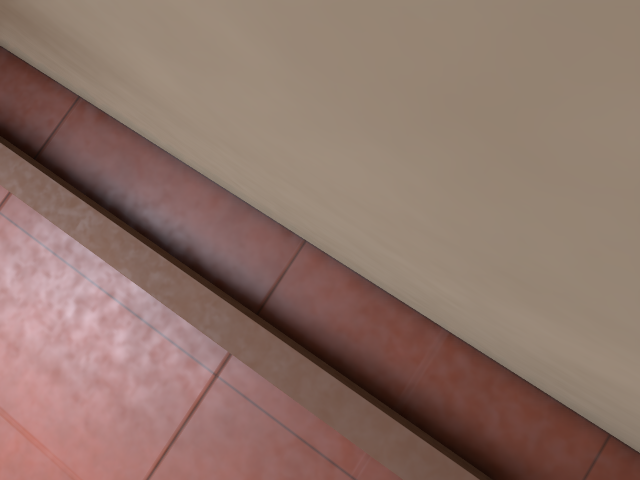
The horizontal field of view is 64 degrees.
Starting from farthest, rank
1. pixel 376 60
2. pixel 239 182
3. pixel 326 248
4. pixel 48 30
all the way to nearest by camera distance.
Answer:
pixel 326 248
pixel 239 182
pixel 48 30
pixel 376 60

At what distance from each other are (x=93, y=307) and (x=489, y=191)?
146.1 centimetres

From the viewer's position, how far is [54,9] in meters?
0.55

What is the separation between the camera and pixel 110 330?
148.2 cm

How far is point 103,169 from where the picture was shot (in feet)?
5.22

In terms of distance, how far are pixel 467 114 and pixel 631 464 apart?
1.34 m

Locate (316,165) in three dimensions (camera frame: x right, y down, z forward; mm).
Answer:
(-3, -69, 476)

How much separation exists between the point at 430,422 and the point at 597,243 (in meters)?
1.15

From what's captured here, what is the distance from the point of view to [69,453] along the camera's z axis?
1430mm

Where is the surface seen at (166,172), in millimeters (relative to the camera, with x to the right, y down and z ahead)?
(-467, -205, 1554)

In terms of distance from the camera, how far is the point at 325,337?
4.538 ft

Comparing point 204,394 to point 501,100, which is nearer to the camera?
point 501,100

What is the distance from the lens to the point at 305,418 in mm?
1350

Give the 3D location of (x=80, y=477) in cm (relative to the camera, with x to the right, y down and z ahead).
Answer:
(-66.2, 65.6, 141.1)

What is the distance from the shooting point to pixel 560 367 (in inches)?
28.30

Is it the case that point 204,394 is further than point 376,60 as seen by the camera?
Yes

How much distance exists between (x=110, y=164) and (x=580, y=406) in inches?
56.22

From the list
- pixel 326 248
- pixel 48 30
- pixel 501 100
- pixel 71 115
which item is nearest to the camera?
pixel 501 100

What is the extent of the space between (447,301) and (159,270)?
82.6 cm

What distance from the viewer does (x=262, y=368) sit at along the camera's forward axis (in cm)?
125.3

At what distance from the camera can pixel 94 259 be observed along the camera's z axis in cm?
153.4

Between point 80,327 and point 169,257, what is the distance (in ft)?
1.18

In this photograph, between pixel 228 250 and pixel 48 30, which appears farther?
pixel 228 250
